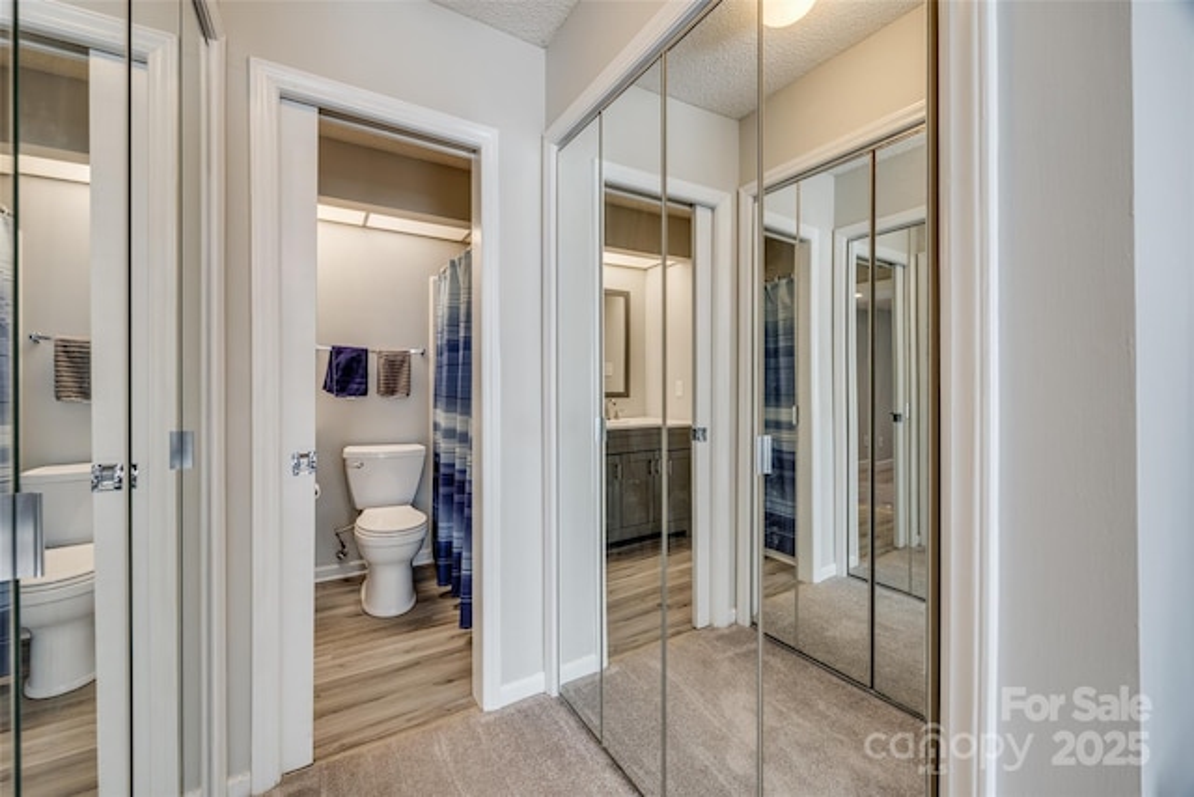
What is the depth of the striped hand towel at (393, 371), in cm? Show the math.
Endpoints: (393, 350), (393, 397)
Physical size ≈ 32.1 cm
Apparent size = 397 - 350 = 47 px
Focal length ≈ 500 px
Depth = focal length · physical size / apparent size = 500 · 32.1 / 47 = 341.5 cm
